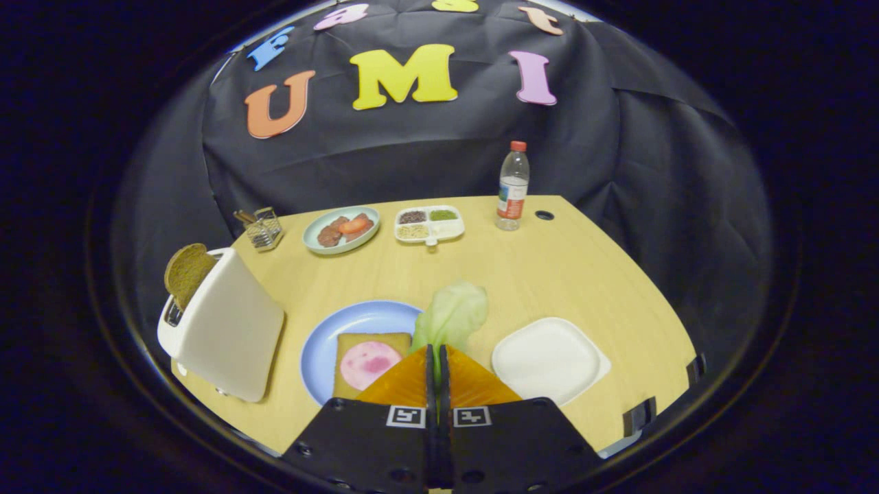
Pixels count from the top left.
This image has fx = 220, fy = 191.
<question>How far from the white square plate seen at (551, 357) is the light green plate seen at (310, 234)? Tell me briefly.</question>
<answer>Just about 0.601 m.</answer>
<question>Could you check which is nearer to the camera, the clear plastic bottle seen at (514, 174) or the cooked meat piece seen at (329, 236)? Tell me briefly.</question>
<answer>The clear plastic bottle, it seems.</answer>
